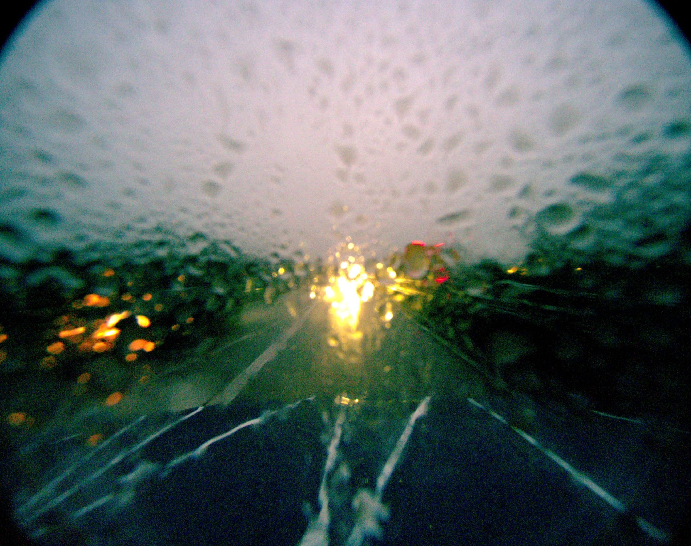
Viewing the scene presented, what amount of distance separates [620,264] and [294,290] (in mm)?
25350

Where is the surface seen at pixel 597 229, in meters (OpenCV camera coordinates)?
(39.61, -7.30, 38.37)

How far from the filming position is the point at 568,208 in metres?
39.9

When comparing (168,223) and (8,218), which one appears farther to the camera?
(168,223)

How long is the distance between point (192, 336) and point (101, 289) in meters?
8.47

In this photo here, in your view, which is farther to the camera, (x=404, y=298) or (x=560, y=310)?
(x=404, y=298)

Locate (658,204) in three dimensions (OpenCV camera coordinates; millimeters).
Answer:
(33238, -7595, 25921)

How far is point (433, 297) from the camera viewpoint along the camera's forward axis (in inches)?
355

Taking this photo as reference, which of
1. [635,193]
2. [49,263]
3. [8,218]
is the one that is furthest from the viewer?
[635,193]

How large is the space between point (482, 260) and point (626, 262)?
19.8m

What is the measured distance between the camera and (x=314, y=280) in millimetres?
45235

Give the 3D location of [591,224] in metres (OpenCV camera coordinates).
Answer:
(44.52, -9.28, 44.17)

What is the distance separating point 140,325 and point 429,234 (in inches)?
730

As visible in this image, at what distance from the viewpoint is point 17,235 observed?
39.0 feet

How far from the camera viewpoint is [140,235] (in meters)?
14.8

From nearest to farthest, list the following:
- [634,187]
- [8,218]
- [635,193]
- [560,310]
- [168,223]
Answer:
1. [560,310]
2. [8,218]
3. [634,187]
4. [635,193]
5. [168,223]

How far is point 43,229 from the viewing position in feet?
45.9

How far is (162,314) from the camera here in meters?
5.91

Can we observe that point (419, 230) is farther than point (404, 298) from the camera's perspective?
Yes

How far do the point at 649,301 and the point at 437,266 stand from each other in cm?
1097

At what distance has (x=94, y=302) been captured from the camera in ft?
37.1

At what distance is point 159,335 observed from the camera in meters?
5.72

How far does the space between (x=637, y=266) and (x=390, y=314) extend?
17.0 metres
